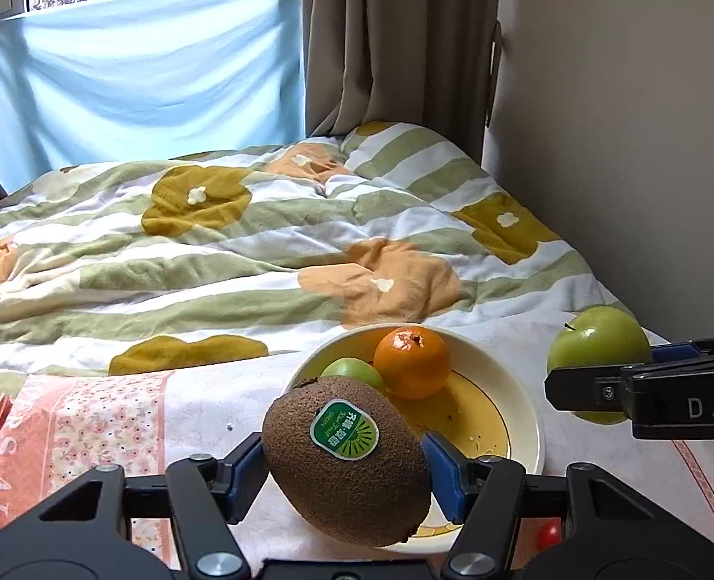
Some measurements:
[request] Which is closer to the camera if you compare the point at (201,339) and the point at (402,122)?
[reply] point at (201,339)
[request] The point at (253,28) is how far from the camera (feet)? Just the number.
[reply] 3.9
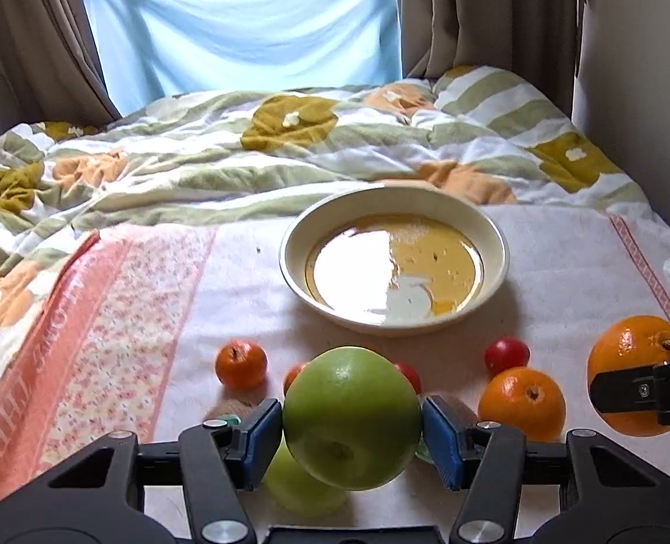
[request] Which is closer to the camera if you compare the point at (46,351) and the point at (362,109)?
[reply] point at (46,351)
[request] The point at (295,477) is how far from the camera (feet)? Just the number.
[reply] 0.7
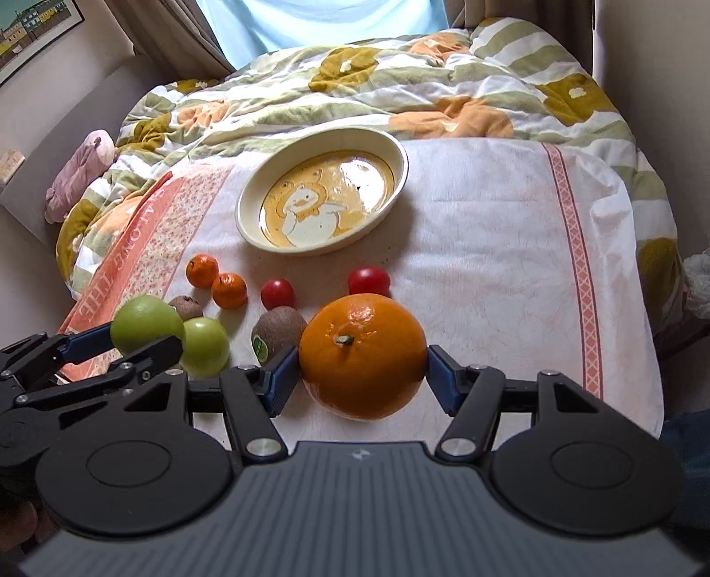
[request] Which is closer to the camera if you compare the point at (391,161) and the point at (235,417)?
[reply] point at (235,417)
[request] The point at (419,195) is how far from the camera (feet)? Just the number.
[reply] 1.1
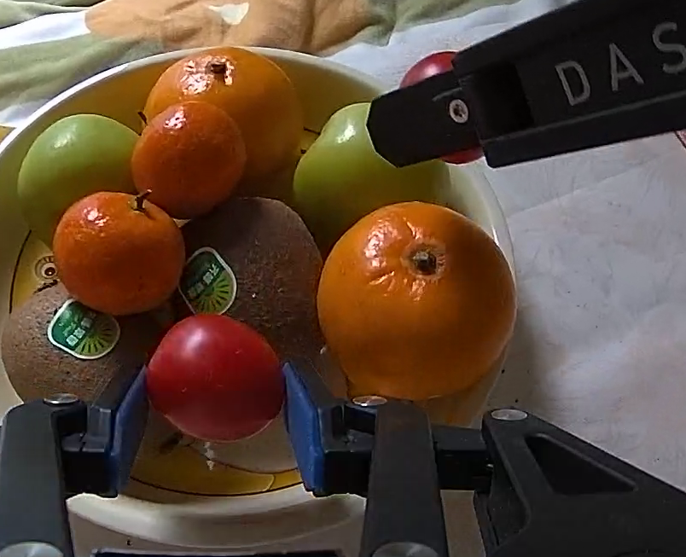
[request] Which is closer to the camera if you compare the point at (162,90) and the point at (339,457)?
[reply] point at (339,457)
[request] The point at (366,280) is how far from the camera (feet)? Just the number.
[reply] 0.6
